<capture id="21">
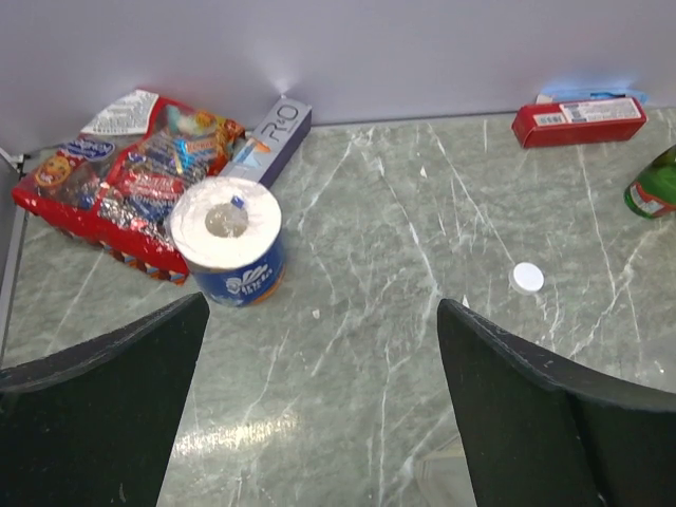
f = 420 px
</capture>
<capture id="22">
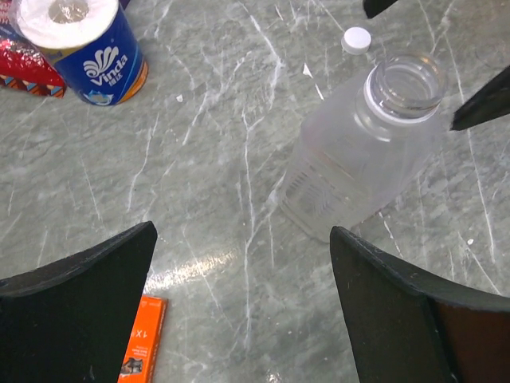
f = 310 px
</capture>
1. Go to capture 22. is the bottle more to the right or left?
right
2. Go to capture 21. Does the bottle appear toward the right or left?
right
